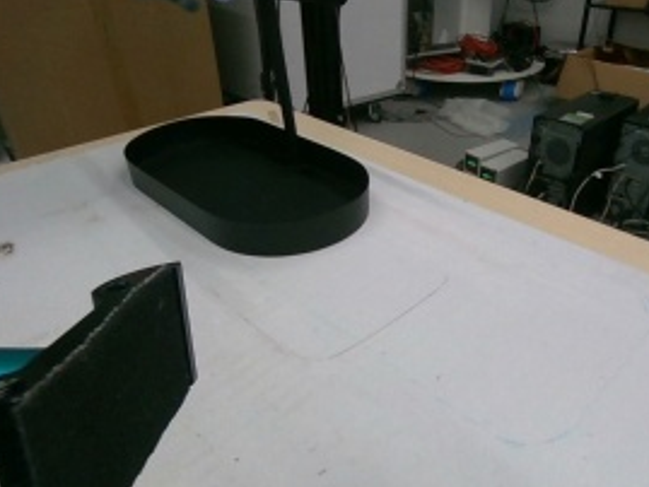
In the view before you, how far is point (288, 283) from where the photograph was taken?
0.39 meters

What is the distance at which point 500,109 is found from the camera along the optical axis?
2679 mm

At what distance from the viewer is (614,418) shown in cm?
26.5

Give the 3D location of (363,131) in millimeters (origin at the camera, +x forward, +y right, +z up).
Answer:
(2523, 190, 536)

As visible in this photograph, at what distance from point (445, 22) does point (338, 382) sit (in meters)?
3.05

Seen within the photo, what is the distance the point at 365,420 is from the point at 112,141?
0.57m

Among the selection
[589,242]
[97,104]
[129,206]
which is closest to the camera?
[589,242]

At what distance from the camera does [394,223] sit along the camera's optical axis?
0.46 meters

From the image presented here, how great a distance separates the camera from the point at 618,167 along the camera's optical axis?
1.53m

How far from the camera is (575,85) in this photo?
7.908ft

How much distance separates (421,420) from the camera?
0.907 feet

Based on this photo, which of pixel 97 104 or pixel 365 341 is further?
pixel 97 104

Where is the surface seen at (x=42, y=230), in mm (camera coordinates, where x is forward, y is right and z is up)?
(489, -245, 11)

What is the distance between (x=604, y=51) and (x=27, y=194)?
267.8 cm

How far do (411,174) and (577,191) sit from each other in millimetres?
1175

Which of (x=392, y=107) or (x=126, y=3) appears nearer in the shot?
(x=126, y=3)

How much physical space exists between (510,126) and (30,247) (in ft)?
7.80

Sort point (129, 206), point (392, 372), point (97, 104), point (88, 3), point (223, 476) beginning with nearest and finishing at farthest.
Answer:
point (223, 476), point (392, 372), point (129, 206), point (88, 3), point (97, 104)

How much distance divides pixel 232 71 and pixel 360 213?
84.88 inches

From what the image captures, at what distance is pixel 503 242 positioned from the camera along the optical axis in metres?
0.42

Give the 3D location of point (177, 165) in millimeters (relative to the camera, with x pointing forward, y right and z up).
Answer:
(597, -158, 85)

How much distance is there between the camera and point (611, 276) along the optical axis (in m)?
0.37

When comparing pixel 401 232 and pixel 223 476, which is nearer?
pixel 223 476
